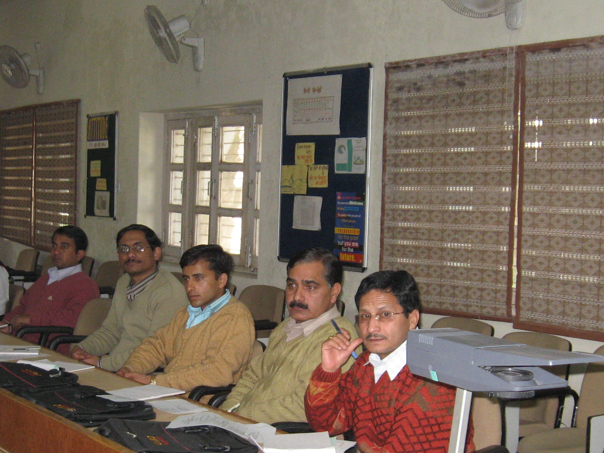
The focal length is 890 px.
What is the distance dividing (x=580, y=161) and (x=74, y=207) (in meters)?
5.31

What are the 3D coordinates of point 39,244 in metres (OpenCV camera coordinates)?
(-2.69, 0.18, 8.95)

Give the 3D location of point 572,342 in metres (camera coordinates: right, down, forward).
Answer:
(1.29, 0.56, 4.37)

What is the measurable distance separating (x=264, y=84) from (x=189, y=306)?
7.29ft

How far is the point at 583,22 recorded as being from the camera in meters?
4.31

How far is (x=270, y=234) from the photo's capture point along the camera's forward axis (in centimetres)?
615

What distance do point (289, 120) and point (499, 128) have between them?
5.53 feet

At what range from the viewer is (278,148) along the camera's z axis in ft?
20.0

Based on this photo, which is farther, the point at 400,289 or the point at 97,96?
the point at 97,96

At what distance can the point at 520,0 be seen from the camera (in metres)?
4.52

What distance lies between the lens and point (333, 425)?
3020mm

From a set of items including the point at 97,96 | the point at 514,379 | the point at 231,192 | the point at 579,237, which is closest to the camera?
the point at 514,379

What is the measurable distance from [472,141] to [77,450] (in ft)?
10.2

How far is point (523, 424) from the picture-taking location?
4083 millimetres

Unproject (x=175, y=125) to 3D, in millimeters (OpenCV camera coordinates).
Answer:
(-1066, -846, 7486)

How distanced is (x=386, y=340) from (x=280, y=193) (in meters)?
3.21

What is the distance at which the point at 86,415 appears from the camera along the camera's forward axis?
2591 mm

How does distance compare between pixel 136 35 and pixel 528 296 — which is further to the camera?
pixel 136 35

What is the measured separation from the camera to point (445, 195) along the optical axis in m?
4.91

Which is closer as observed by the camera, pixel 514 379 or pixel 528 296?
pixel 514 379

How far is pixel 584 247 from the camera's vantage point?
4.29 meters

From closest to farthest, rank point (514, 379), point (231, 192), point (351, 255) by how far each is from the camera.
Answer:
point (514, 379) < point (351, 255) < point (231, 192)

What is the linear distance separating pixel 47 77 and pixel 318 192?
4426 millimetres
